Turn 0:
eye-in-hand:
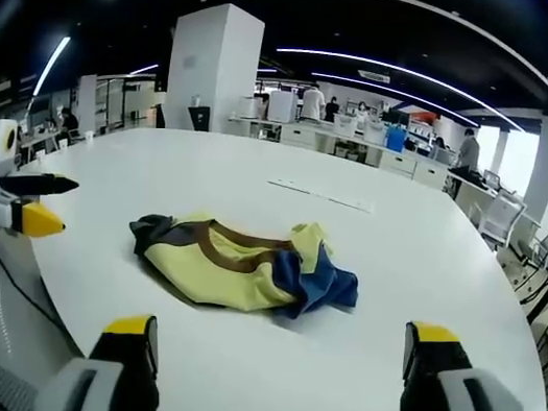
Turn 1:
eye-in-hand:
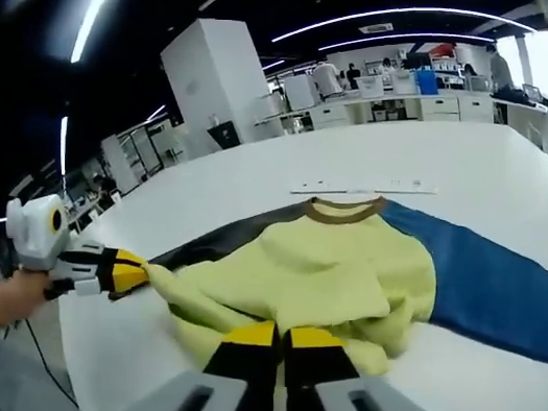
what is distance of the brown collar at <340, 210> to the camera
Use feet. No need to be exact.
1ft
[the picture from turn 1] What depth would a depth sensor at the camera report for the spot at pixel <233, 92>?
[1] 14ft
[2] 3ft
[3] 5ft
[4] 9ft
[4]
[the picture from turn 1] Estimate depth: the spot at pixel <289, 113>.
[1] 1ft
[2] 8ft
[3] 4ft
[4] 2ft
[2]
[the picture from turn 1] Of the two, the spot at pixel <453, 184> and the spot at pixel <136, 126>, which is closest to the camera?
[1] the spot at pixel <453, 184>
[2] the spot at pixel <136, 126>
[1]
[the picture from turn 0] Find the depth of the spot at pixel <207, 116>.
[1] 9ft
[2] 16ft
[1]
